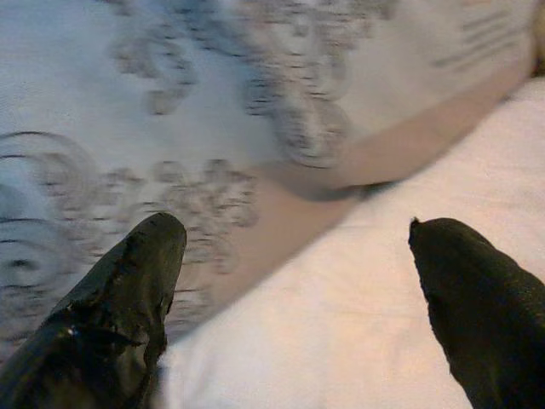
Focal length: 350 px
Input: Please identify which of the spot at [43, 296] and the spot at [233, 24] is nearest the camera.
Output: the spot at [43, 296]
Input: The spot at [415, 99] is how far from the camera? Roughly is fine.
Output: 44 cm
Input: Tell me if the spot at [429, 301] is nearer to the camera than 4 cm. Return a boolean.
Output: false
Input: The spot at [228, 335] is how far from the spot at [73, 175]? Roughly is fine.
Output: 17 cm
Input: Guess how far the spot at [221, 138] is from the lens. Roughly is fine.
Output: 27 cm
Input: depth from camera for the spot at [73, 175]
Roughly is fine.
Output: 20 cm
